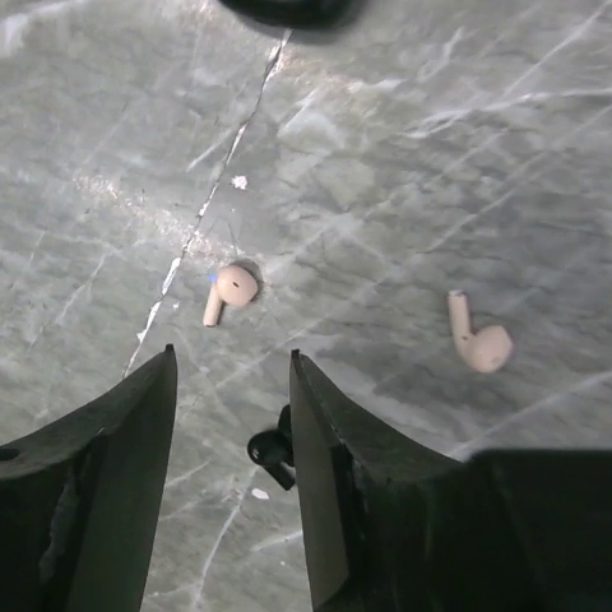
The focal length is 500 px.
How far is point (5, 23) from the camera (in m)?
0.215
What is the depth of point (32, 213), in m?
0.235
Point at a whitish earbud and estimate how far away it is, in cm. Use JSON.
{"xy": [485, 349], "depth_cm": 17.9}
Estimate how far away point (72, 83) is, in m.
0.213
